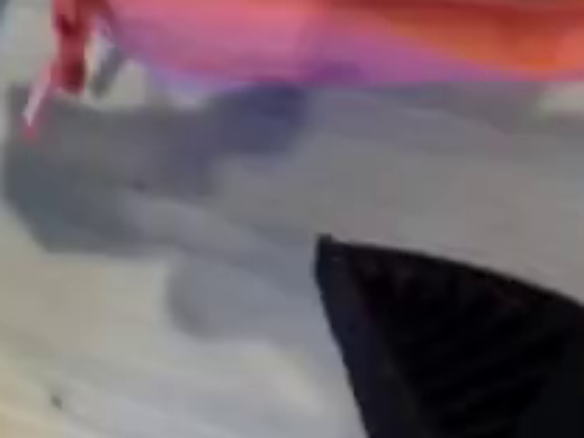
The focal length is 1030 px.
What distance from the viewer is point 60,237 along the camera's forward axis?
0.336m

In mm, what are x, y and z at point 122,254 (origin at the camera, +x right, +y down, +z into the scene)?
(-56, 12, 336)

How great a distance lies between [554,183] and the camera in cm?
31.7

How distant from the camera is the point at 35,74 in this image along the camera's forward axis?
0.321m

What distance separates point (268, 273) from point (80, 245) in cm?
6.2

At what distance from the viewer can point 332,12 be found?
0.739 feet

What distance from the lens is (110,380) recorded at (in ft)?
1.144

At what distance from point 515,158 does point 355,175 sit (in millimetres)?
45

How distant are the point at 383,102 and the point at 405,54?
7.9cm

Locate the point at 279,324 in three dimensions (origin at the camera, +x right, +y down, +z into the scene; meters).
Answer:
(-0.005, 0.034, 0.337)

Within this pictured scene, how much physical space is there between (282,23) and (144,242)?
0.126 meters

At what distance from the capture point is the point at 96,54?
0.317m

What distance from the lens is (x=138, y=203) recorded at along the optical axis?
330 millimetres

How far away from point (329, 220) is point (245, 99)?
45mm

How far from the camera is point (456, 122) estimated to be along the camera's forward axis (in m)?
0.314

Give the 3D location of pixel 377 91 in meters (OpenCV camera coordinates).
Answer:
(0.024, -0.038, 0.314)

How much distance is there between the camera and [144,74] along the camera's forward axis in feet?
1.043
